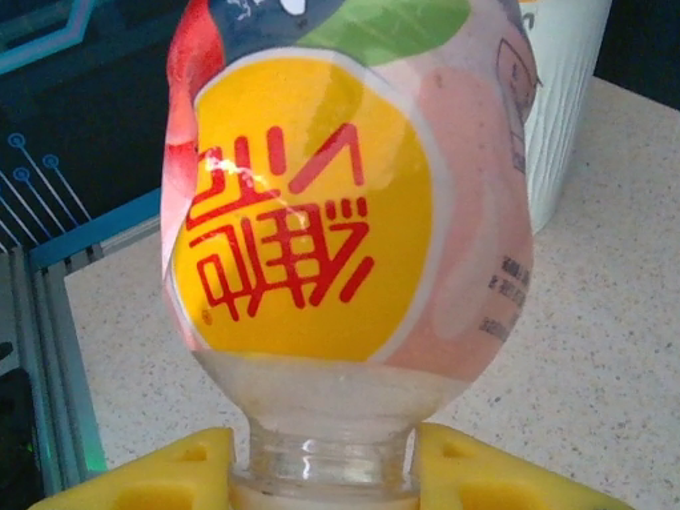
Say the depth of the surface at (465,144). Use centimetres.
~7.6 centimetres
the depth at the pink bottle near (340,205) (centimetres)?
~7.1 centimetres
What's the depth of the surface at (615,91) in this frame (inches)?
~25.9 inches
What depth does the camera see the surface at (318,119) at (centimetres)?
~7.1 centimetres
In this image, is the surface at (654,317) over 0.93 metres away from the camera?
No
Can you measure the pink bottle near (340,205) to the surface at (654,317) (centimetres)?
~44.8 centimetres
